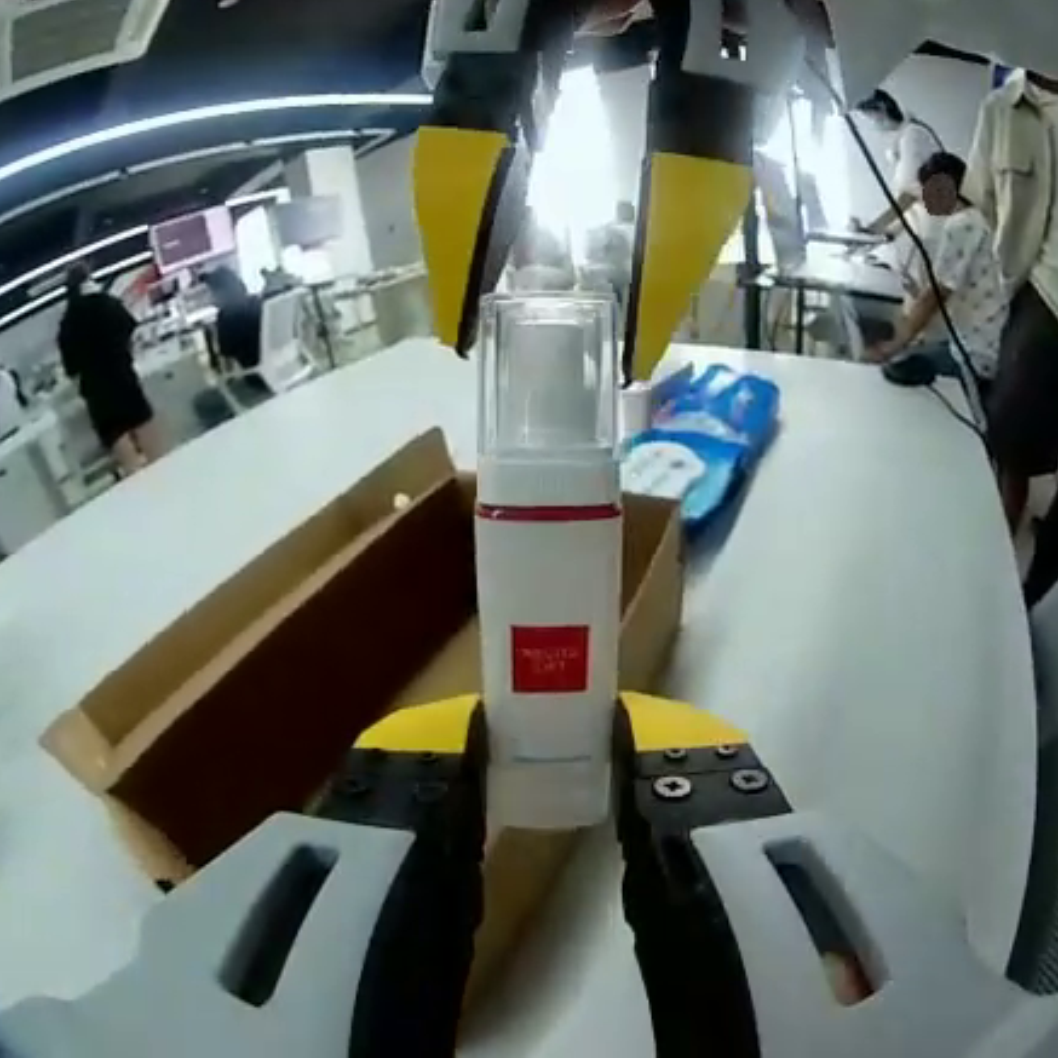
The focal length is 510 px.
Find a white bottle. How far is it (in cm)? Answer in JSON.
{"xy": [548, 470], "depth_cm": 9.7}
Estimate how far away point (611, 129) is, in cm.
420.4
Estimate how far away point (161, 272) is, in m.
2.196
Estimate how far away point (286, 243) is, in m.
2.912
